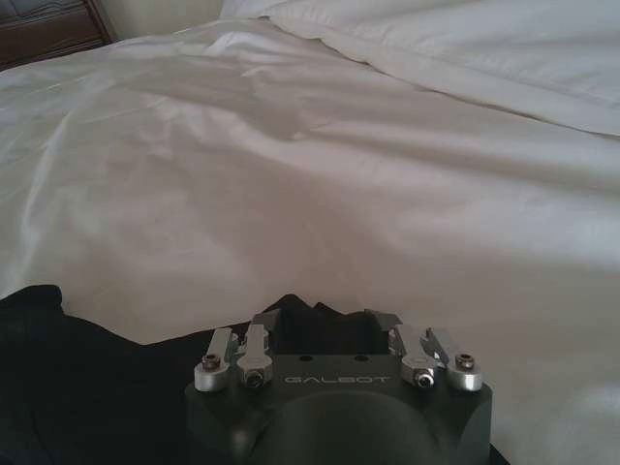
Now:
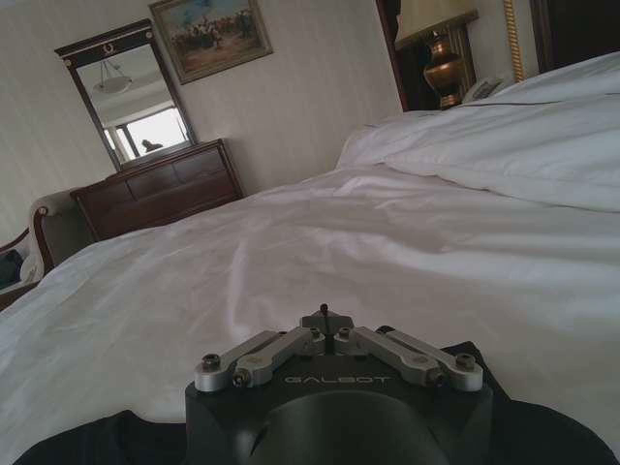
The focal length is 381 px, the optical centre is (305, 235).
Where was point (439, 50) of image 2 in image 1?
out of view
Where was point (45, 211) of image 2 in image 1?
out of view
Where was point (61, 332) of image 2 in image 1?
out of view
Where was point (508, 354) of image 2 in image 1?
[331, 275]
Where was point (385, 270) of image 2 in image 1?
[228, 158]
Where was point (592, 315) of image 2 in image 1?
[427, 230]
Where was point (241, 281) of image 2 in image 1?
[52, 164]
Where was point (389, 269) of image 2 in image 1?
[234, 157]
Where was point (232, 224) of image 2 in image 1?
[70, 82]
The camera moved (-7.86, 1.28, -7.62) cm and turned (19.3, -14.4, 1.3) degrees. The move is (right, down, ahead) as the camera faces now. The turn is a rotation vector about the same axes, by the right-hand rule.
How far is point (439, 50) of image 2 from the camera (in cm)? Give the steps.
Match in image 1: out of view, so can't triangulate
Depth by eye ≈ 203.0 cm
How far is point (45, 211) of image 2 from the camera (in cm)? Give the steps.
Match in image 1: out of view, so can't triangulate
Depth by eye ≈ 247.0 cm
